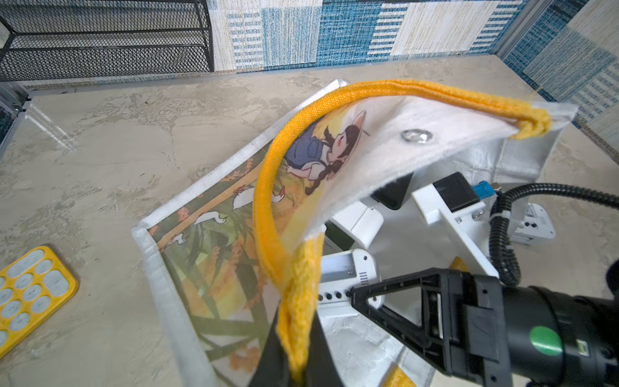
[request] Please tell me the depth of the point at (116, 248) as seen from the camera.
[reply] approximately 289 mm
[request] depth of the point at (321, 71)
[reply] approximately 514 mm
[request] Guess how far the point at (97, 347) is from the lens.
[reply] approximately 237 mm
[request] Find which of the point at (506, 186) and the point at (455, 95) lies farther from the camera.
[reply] the point at (506, 186)
